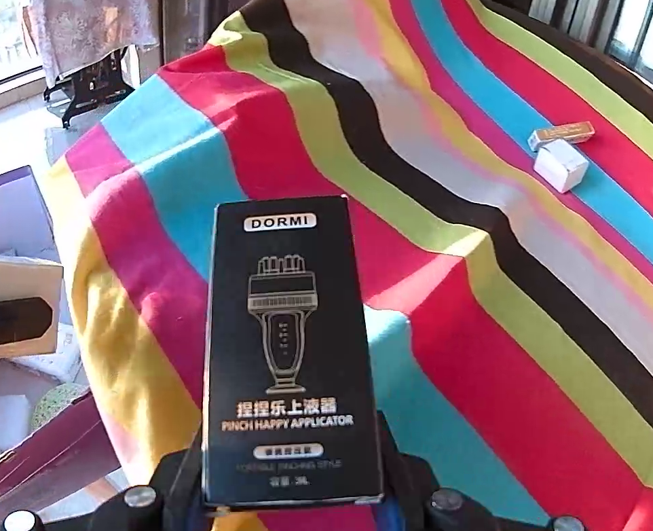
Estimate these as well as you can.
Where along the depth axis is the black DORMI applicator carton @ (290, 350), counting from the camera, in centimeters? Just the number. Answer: 9.7
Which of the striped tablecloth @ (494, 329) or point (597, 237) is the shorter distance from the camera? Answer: striped tablecloth @ (494, 329)
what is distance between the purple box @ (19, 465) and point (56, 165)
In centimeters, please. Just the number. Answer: 24.3
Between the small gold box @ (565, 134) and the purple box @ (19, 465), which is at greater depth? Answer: small gold box
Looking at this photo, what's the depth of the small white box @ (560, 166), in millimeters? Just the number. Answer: 380
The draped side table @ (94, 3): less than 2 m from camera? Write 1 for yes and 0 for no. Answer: 1
